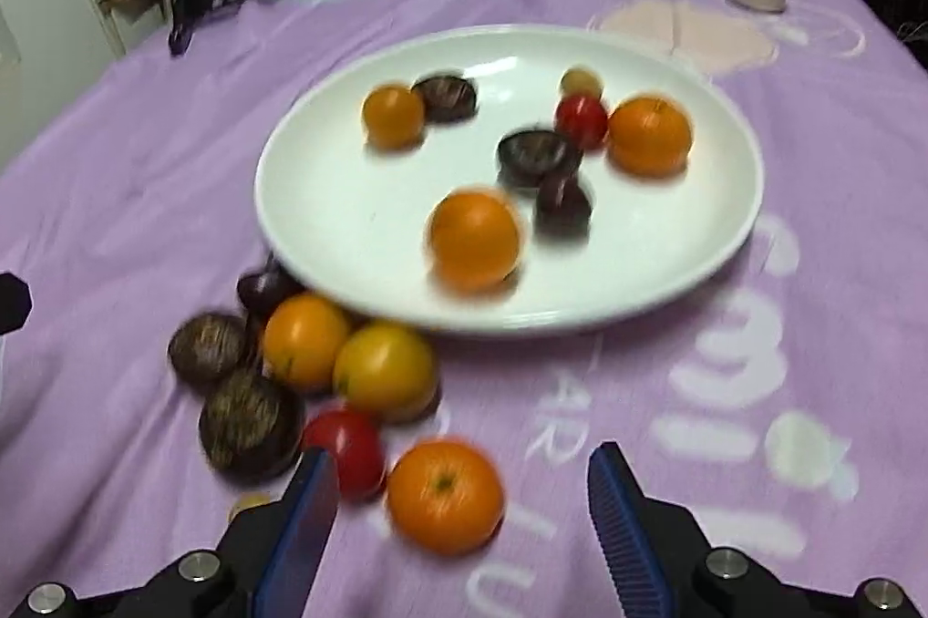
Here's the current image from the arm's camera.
Give me the direct distance from the small yellow fruit at (385, 375) to the white plate at (345, 211).
12.4 centimeters
What would you say the width of the small yellow fruit at (385, 375) is?
3.7 centimeters
Need the closer of the small yellow fruit at (385, 375) and the white plate to the camera.
the small yellow fruit
